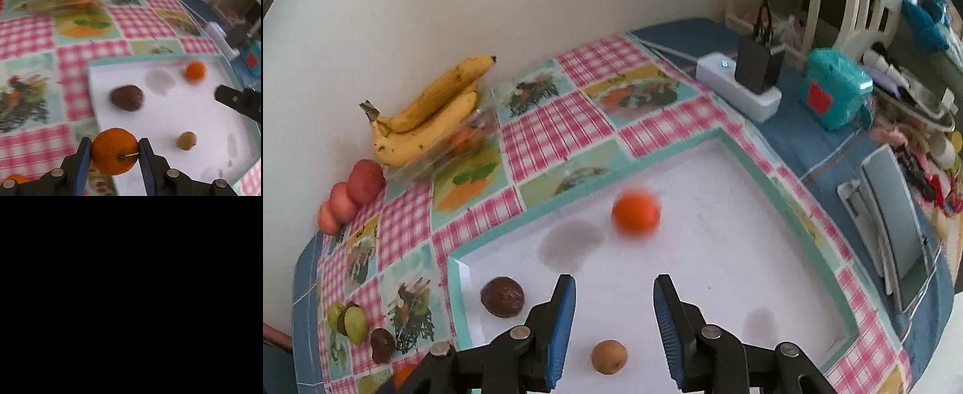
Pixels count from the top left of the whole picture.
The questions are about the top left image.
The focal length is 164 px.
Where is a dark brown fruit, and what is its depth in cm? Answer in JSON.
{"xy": [127, 98], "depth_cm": 20.6}
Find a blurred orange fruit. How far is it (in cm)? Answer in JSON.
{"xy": [196, 71], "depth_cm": 25.4}
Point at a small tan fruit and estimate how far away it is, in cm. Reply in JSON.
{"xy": [186, 140], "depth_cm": 20.0}
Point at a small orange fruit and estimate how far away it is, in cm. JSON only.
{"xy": [113, 151], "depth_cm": 10.6}
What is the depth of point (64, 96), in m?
0.22
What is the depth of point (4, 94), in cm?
20.1
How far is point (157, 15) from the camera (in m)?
0.36
